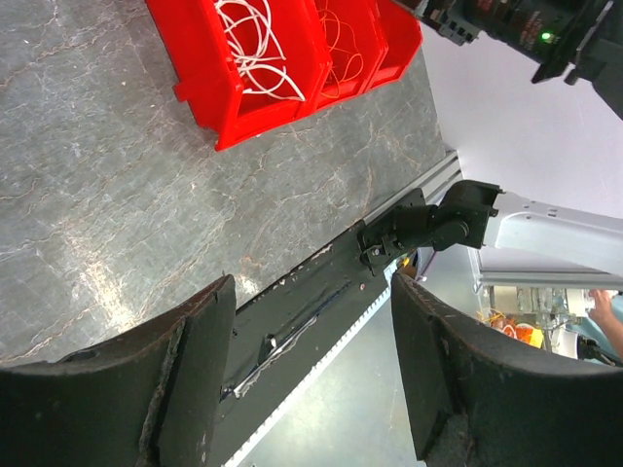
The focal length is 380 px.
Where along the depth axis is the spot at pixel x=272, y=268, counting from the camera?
around 40.5cm
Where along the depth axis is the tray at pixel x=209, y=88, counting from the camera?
around 30.4cm
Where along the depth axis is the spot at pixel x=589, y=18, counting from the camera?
around 31.1cm
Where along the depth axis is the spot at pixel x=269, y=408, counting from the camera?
around 38.8cm
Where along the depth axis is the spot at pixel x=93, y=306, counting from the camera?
around 27.5cm
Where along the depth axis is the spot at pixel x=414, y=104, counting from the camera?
around 66.7cm
